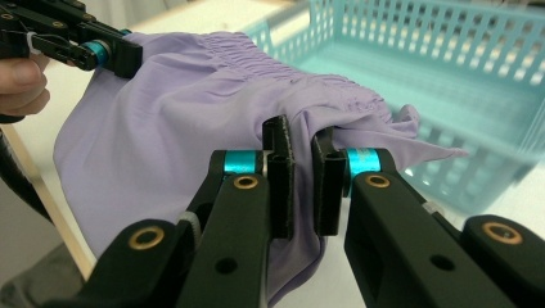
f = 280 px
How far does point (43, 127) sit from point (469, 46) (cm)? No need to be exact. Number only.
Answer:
56
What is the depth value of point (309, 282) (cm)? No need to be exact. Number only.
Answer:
21
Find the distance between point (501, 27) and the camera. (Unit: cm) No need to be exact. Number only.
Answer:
29
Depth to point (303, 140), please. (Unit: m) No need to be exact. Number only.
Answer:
0.10
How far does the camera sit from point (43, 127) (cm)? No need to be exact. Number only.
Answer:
39
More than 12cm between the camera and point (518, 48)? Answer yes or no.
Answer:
Yes
